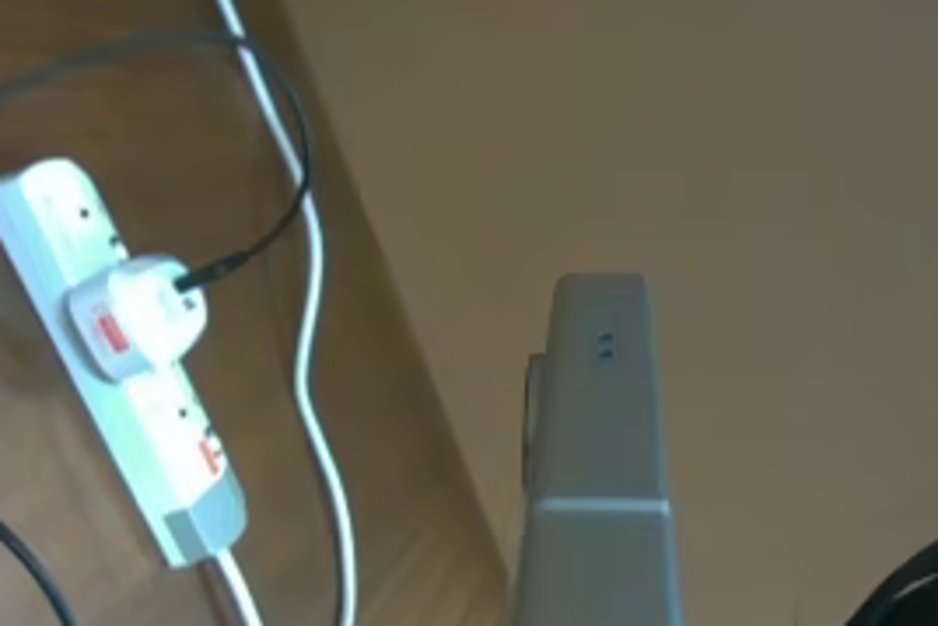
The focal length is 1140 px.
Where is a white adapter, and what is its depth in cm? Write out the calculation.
Position in the image: (120, 319)
Endpoints: (47, 162), (238, 536)
Apparent size = sqrt((238 - 47)^2 + (536 - 162)^2) = 420 px
Physical size ≈ 20.2 cm
Depth = focal length * physical size / apparent size = 1140 * 20.2 / 420 = 54.8 cm
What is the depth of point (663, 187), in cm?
89.7
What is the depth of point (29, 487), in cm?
49.0
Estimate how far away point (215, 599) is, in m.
0.593
